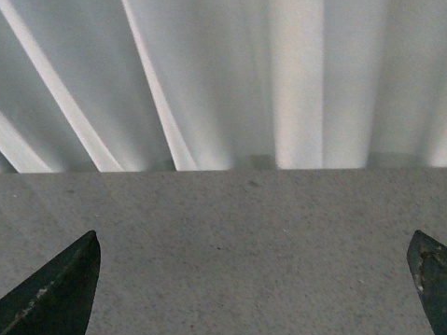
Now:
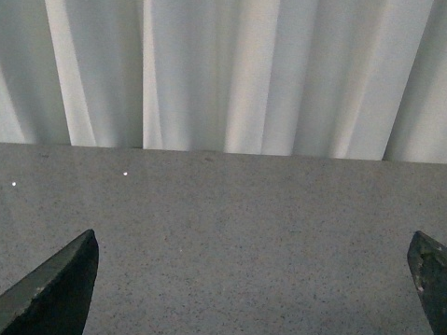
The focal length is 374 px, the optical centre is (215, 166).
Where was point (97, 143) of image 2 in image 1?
[123, 168]
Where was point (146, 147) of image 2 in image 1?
[178, 169]
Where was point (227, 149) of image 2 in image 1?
[277, 166]
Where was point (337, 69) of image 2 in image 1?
[432, 52]
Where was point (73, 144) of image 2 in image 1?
[99, 170]
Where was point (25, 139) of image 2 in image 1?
[50, 168]
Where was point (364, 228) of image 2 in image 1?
out of view
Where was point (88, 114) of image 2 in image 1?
[102, 144]
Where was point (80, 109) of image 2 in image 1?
[93, 139]
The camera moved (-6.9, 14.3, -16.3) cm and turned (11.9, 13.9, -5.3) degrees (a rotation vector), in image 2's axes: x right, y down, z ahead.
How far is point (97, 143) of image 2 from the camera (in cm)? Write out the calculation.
Same point in image 1: (123, 168)
Lens distortion: small
With the camera's turn undone = (123, 168) rotated by (-11.9, -13.9, 5.3) degrees = (11, 237)
Parallax in y = 237 - 143 = 94 px
Pixels from centre = 237 - 166 = 71 px
Depth = (focal length * move down - pixels from centre * move ahead) / parallax = (374 * 14.3 - 71 * (-16.3)) / 94 = (5348.2 - (-1157.3)) / 94 = 6505.5 / 94 = 69.2 cm
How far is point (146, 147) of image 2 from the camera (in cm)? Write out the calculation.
Same point in image 1: (178, 169)
Lens distortion: small
With the camera's turn undone = (178, 169) rotated by (-11.9, -13.9, 5.3) degrees = (76, 242)
Parallax in y = 242 - 147 = 95 px
Pixels from centre = 242 - 166 = 76 px
Depth = (focal length * move down - pixels from centre * move ahead) / parallax = (374 * 14.3 - 76 * (-16.3)) / 95 = (5348.2 - (-1238.8)) / 95 = 6587 / 95 = 69.3 cm
